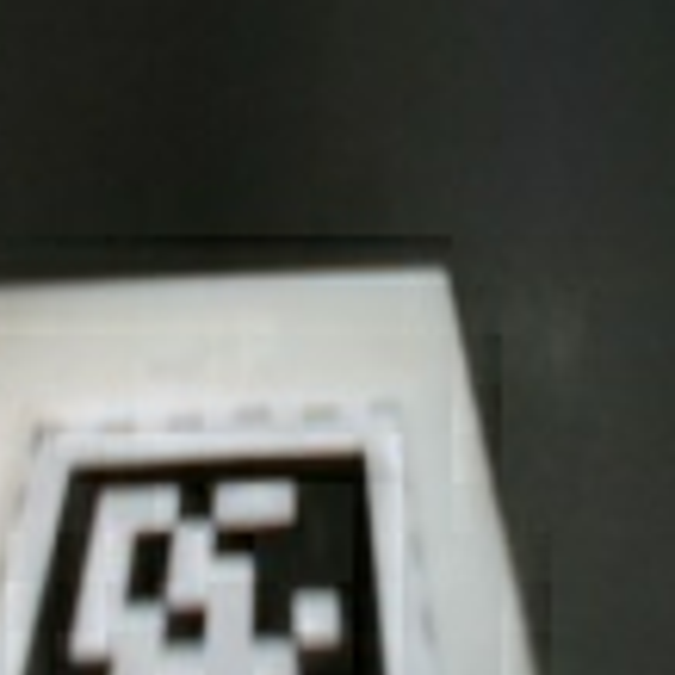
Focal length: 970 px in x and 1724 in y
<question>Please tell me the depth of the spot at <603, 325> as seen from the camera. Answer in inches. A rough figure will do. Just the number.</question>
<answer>6</answer>
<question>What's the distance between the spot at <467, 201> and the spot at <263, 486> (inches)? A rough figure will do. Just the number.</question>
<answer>2</answer>
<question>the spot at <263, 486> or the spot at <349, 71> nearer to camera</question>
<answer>spot at <263, 486></answer>
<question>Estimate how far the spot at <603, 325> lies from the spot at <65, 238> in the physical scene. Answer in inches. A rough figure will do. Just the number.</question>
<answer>3</answer>
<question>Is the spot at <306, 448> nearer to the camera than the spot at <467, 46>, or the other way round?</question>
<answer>spot at <306, 448></answer>
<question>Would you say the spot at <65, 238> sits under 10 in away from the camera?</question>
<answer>yes</answer>
